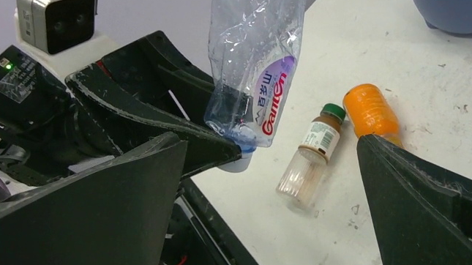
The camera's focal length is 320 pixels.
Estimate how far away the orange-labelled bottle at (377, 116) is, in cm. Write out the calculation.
Real size ≈ 6.0 cm
Edges: (354, 127), (392, 111)
Size in the image = √((392 − 354)² + (127 − 111)²) = 41 px
Depth = focal length × real size ÷ size in the image = 320 × 6.0 ÷ 41 = 46.8 cm
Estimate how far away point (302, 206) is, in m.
0.48
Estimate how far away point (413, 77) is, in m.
0.53
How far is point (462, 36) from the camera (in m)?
0.53
